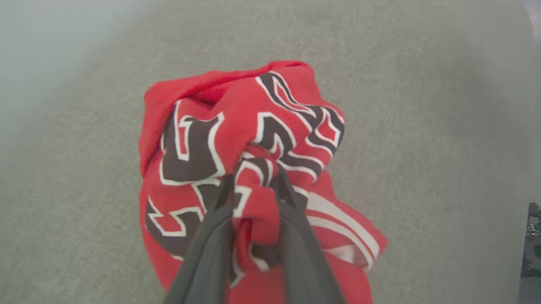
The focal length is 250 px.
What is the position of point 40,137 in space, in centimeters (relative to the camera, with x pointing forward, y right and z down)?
(24.8, -24.0, -1.5)

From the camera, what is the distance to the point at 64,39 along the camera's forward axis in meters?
0.320

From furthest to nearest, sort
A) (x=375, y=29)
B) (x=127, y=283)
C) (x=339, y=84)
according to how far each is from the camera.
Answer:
(x=375, y=29) → (x=339, y=84) → (x=127, y=283)

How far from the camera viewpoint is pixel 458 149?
0.255 meters

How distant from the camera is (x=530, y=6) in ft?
1.157

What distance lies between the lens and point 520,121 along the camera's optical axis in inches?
11.02

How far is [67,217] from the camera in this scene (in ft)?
0.685

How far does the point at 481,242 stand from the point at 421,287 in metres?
0.078

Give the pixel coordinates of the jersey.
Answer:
[257, 131]

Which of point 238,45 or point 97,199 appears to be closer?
point 97,199

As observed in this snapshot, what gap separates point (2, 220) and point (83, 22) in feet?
0.891

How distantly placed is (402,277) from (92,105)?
34.3 cm

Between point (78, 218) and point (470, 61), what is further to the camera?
point (470, 61)

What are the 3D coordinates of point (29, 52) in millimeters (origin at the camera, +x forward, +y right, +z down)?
(310, -318, -132)

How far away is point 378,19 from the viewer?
1.060 ft

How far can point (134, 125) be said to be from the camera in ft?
0.807

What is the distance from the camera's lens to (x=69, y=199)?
0.707 ft

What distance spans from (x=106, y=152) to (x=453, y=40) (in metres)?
0.427
